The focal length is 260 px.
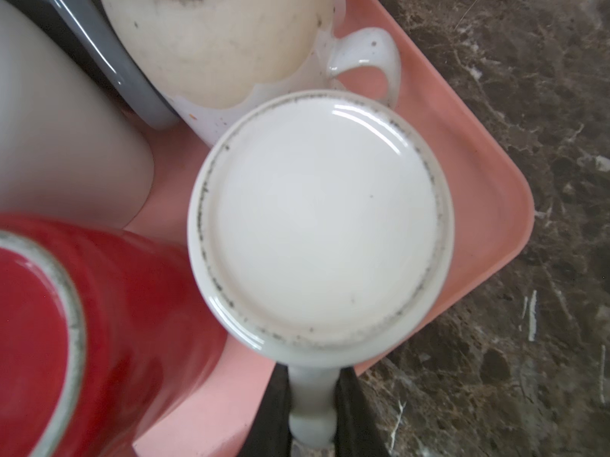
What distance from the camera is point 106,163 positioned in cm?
13.3

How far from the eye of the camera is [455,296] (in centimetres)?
13.1

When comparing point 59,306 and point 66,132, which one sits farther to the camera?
point 66,132

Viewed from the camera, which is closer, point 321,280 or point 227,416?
point 321,280

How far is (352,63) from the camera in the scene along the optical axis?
0.361ft

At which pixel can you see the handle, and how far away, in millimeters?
(312, 411), 69 millimeters

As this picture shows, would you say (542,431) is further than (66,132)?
Yes

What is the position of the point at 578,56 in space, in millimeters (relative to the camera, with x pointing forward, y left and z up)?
(162, -182, 107)

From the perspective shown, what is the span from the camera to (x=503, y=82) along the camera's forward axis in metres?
0.164

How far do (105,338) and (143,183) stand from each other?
118 mm

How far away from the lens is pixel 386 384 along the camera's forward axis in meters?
0.140

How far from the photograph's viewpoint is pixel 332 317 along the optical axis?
0.230 ft

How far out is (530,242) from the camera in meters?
0.146

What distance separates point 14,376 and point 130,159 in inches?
4.38

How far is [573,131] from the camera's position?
6.08 inches

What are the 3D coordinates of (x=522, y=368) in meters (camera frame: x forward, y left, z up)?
(0.136, -0.118, -0.071)

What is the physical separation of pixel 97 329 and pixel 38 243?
3.0cm

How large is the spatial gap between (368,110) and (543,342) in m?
0.156
